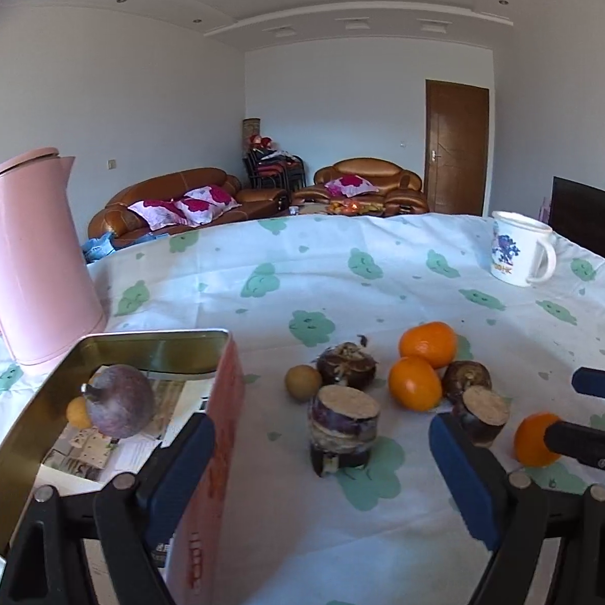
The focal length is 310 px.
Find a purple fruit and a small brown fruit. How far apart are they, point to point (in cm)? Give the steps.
Purple fruit: pixel (118, 394), depth: about 16.3 cm
Small brown fruit: pixel (302, 381), depth: about 21.3 cm
Offset across the image: about 11.4 cm
Depth offset = 21.3 - 16.3 = 5.0 cm
Distance = sqrt(offset across the image^2 + depth offset^2) = sqrt(11.4^2 + 5.0^2) = 12.4 cm
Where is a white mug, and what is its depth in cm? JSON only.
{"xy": [521, 238], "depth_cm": 35.7}
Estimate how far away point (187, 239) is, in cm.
40.4
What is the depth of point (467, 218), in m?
0.493
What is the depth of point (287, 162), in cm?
367.2
